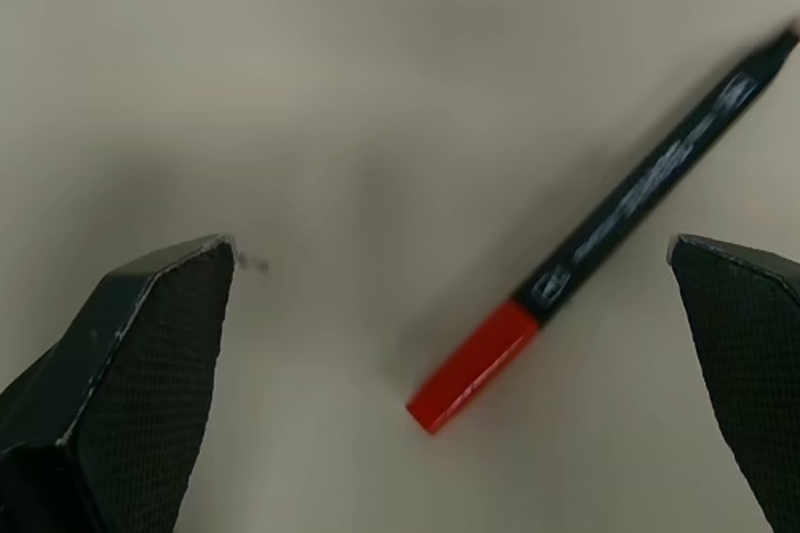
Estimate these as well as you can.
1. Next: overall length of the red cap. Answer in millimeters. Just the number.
34
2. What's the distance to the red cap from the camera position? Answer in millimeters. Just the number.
141
